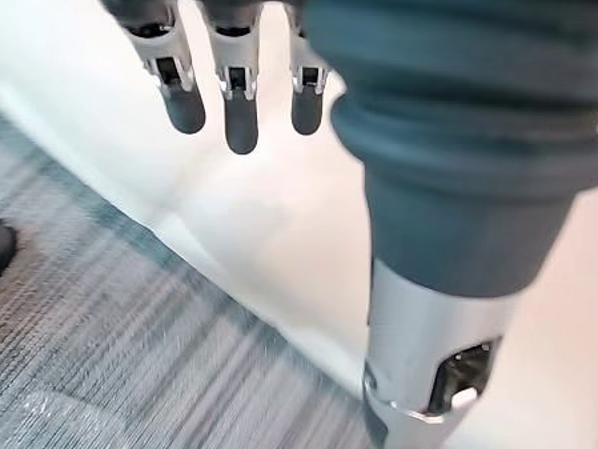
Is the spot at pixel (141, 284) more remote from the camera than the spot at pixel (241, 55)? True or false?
true
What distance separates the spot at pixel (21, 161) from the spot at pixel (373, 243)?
approximately 63.3cm
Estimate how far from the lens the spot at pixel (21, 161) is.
approximately 55.7cm
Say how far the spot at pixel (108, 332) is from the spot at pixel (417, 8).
approximately 61.2cm
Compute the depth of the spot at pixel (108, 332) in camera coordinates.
approximately 56.3cm
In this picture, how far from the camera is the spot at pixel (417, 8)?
approximately 4.4cm
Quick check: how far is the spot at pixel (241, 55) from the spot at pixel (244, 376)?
approximately 54.5cm
